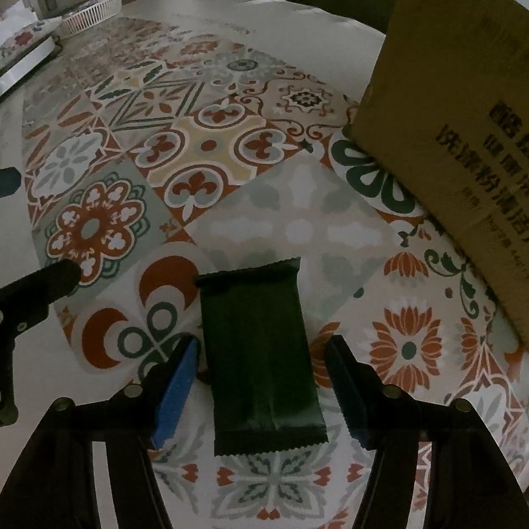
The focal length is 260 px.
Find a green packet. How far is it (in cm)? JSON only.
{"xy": [263, 389], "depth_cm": 10.7}
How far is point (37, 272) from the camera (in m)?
0.075
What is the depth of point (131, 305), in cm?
12.8
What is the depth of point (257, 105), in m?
0.185
